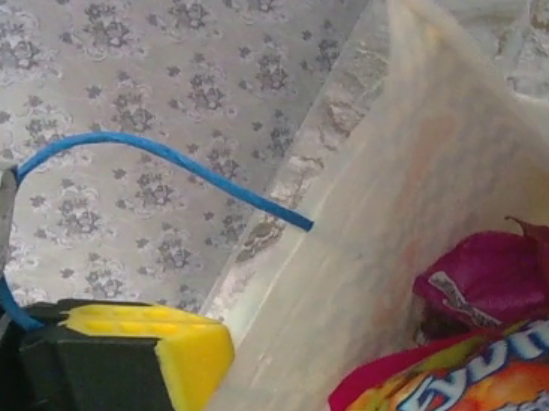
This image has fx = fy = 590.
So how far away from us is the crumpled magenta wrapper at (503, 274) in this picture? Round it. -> ~0.32m
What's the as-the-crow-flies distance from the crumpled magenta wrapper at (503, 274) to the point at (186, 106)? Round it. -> ~0.38m
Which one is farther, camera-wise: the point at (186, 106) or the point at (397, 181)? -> the point at (186, 106)
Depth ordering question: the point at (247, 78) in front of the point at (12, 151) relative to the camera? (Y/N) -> N
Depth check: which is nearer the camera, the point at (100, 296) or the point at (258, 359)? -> the point at (258, 359)
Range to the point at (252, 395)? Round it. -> ~0.26m
